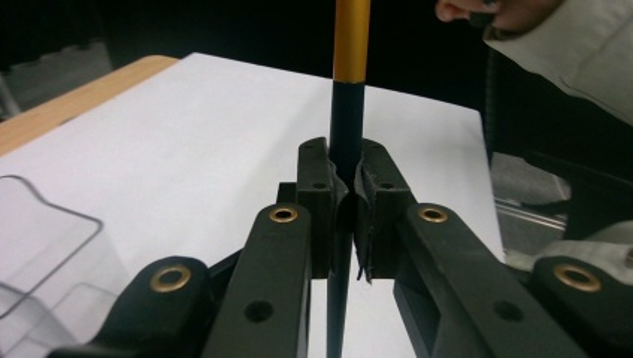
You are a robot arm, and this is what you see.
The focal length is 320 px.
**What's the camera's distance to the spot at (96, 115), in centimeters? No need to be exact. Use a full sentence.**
The distance between the lens and the spot at (96, 115) is 41 cm.

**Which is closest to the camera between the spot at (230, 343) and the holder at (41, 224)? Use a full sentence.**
Between the holder at (41, 224) and the spot at (230, 343), the nearer to the camera turns out to be the spot at (230, 343).

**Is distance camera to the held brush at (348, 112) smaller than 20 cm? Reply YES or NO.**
YES.

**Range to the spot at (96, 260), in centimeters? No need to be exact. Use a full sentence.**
Seen from the camera, the spot at (96, 260) lies at a depth of 17 cm.

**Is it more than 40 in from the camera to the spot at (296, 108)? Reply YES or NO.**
NO.

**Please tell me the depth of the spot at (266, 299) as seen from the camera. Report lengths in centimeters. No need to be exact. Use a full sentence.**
The spot at (266, 299) appears at a camera distance of 5 cm.

